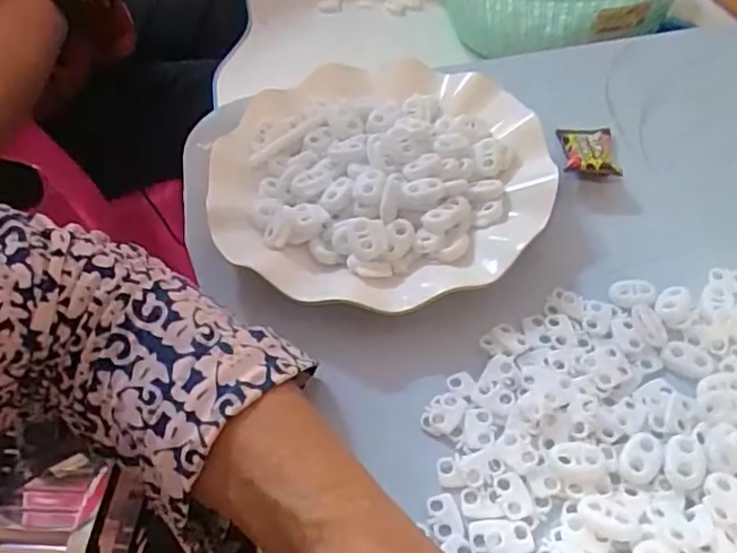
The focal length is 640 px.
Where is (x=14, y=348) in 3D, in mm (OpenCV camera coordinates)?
(-137, 28, 249)

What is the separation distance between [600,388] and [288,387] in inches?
5.36

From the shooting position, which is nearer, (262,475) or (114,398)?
(262,475)

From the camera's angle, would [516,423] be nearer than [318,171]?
Yes

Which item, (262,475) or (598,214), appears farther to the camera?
(598,214)

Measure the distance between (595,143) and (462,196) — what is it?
9.4 centimetres

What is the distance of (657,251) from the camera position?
12.90 inches

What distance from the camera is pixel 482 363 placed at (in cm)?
29.5

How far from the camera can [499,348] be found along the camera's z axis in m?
0.30

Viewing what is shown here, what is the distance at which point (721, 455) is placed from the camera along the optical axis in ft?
0.84

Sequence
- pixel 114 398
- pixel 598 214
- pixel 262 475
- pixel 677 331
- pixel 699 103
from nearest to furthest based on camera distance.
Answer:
pixel 262 475 < pixel 114 398 < pixel 677 331 < pixel 598 214 < pixel 699 103

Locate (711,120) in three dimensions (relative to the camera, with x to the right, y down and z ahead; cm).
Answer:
(21.5, -9.8, 40.0)

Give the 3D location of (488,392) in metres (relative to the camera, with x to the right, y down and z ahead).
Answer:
(0.053, 0.052, 0.284)

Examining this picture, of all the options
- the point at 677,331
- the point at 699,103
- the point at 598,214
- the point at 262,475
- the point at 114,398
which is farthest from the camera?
the point at 699,103

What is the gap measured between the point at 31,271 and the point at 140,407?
7.1 centimetres

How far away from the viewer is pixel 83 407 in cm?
26.4

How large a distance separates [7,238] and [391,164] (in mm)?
186

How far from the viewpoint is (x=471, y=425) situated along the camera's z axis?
0.908 feet

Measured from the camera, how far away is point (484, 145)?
0.36 meters

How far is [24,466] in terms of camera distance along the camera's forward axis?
82.2cm

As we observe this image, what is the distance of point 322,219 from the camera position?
13.10 inches

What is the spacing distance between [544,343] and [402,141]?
0.13 meters

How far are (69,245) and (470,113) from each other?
23.0cm
